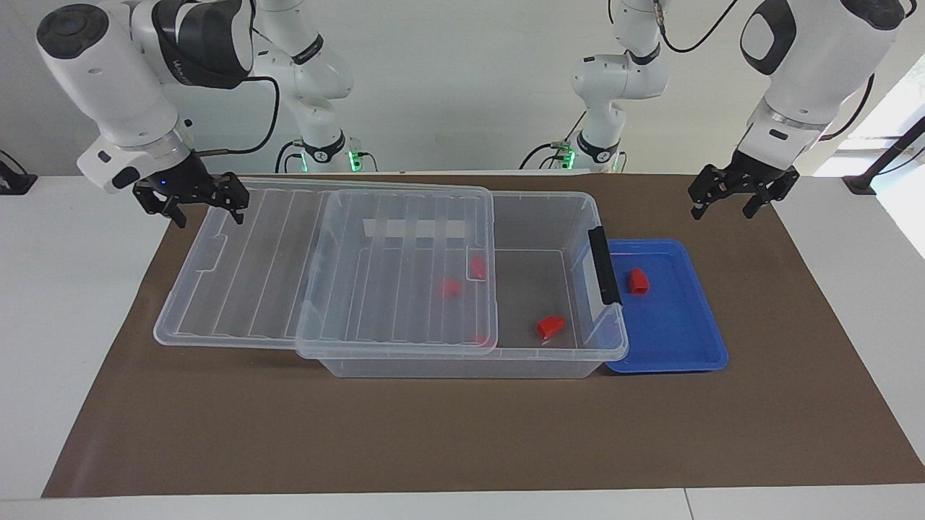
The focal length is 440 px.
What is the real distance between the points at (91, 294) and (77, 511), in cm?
46.5
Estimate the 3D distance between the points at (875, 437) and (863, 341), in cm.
22.1
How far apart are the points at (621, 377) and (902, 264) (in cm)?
83.7
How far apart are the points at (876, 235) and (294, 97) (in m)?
1.562
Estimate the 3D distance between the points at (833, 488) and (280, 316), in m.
1.038
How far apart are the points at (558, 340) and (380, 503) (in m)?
0.467
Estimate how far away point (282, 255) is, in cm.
85.3
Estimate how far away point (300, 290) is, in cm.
81.0
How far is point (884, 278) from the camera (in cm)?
108.3
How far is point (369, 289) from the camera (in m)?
0.818
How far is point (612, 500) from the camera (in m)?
0.778
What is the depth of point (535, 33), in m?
1.561
